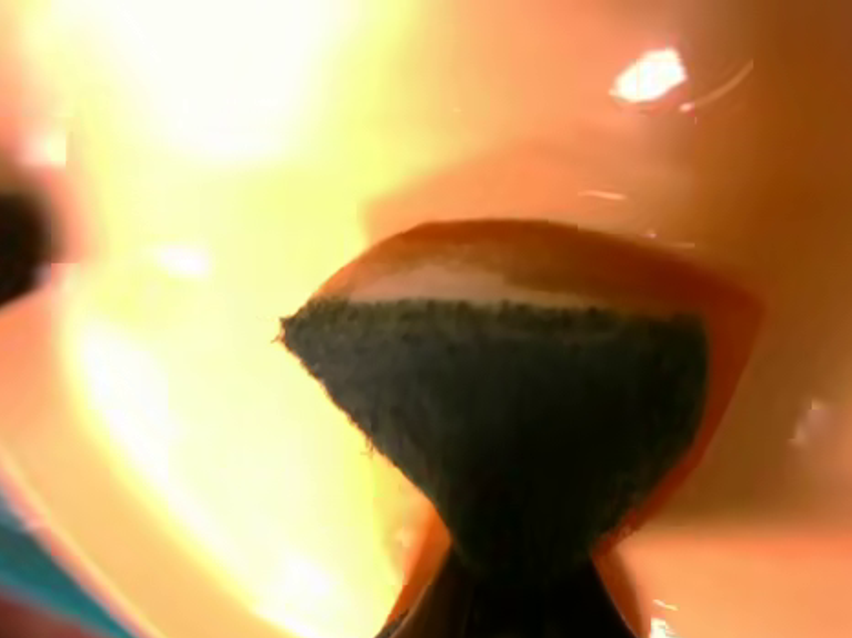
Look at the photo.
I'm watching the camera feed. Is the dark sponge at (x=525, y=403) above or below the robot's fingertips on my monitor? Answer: Above
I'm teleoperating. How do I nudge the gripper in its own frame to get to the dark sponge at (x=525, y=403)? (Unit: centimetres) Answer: Right 0.2 cm, up 2.9 cm, back 0.4 cm
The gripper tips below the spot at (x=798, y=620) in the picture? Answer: No
